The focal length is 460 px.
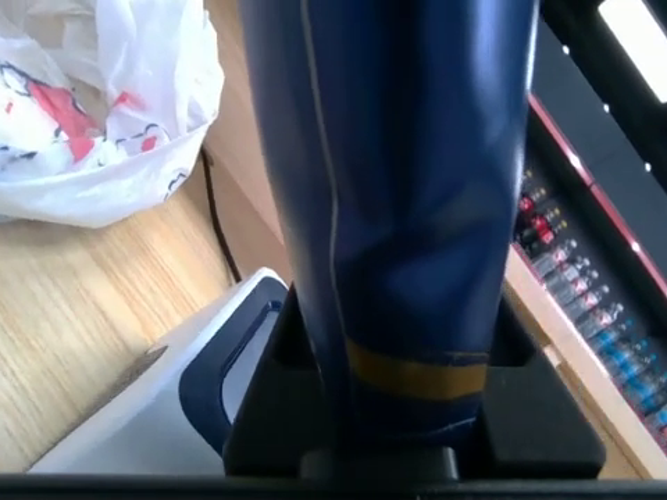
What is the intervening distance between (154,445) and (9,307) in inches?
3.64

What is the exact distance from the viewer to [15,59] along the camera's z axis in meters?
0.262

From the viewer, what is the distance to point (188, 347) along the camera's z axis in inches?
5.18

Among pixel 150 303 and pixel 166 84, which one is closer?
pixel 150 303

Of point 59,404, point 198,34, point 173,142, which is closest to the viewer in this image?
point 59,404

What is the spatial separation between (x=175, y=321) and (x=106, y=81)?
15.9 cm

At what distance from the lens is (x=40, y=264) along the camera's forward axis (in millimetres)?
183

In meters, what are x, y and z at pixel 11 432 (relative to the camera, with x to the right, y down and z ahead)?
(-0.094, 0.054, 0.136)

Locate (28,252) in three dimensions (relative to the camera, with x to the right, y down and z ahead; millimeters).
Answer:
(-120, 1, 182)

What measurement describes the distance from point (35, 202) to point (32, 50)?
0.172 metres

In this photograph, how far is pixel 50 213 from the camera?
166 millimetres

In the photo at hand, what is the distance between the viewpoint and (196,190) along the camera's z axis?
0.359 meters

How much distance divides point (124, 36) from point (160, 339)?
203mm

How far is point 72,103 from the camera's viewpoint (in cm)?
27.0

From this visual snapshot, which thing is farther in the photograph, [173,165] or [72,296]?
[173,165]

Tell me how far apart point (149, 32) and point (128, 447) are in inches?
10.57

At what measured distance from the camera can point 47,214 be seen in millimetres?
165

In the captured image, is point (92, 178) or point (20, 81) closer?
point (92, 178)

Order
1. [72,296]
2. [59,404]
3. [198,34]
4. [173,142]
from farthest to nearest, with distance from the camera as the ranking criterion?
[198,34] → [173,142] → [72,296] → [59,404]

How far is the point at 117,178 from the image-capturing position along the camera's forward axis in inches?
7.80

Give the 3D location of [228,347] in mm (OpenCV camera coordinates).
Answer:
(-32, 30, 139)

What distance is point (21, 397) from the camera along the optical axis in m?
0.144

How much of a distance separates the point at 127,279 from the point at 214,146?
281mm
